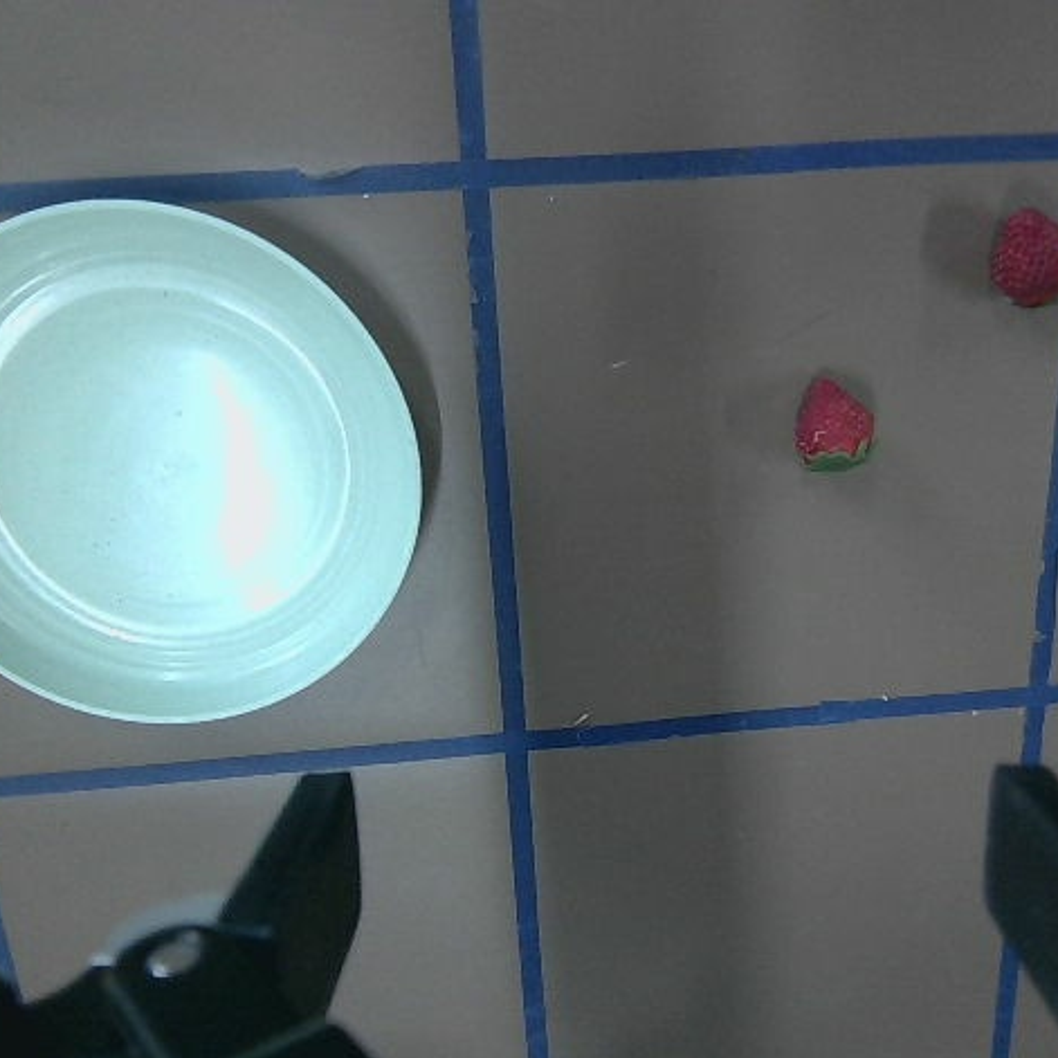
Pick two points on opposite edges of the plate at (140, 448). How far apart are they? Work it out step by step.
Physical size ≈ 19.7 cm
Opposite edges: (0, 672), (281, 252)
Size in the image = √((281 - 0)² + (672 - 252)²) = 505 px
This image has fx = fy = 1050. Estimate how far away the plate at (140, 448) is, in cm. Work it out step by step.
Distance from the camera = focal length · physical size / size in the image = 1050 · 19.7 / 505 = 41.0 cm
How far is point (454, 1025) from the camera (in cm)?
51.1
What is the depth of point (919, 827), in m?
0.500
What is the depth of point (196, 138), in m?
0.377
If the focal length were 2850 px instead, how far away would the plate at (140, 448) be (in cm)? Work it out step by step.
Distance from the camera = focal length · physical size / size in the image = 2850 · 19.7 / 505 = 111.2 cm
